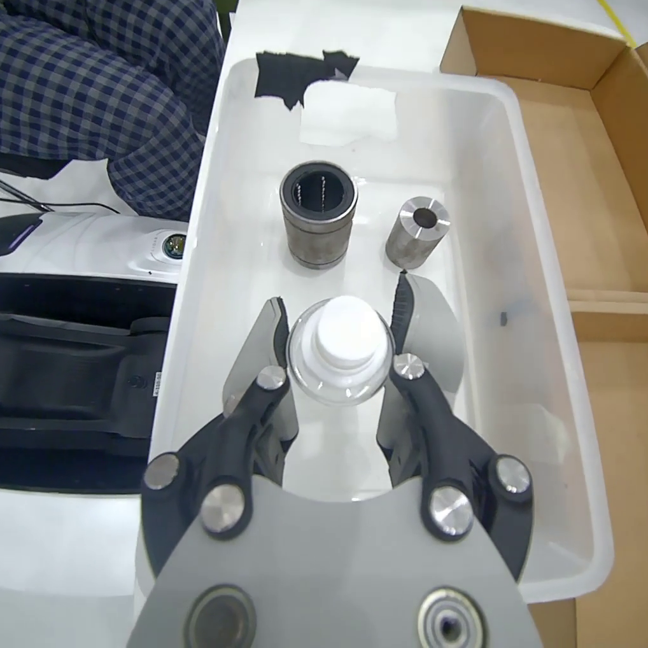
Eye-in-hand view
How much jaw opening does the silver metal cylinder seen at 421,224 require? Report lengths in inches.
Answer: 1.4 inches
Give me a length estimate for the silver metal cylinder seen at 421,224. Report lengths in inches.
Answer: 2.4 inches
